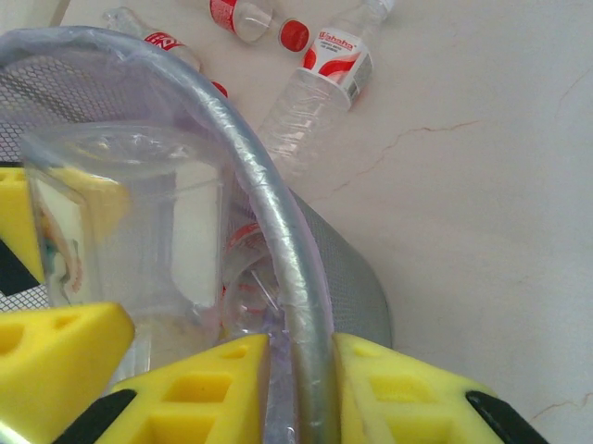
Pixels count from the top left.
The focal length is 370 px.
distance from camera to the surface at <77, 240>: 15.6 centimeters.
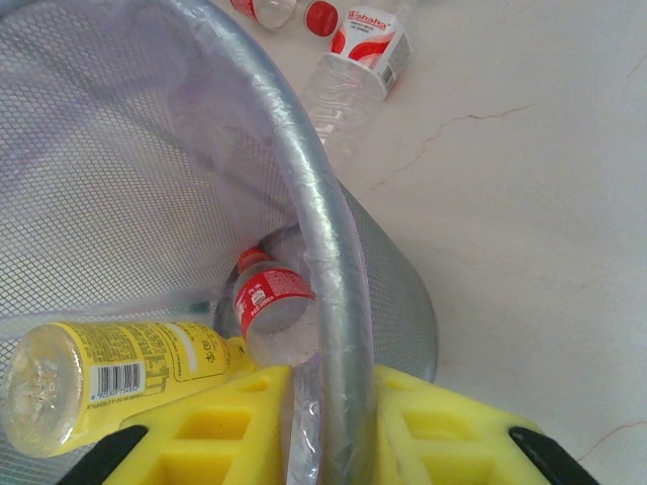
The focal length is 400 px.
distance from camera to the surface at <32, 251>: 22.7 centimeters.
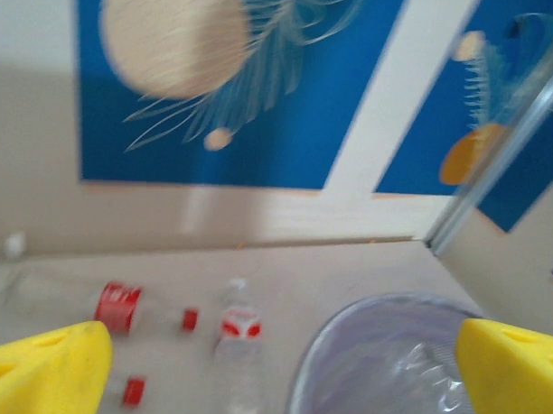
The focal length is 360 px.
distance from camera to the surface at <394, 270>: 77.0 centimeters.
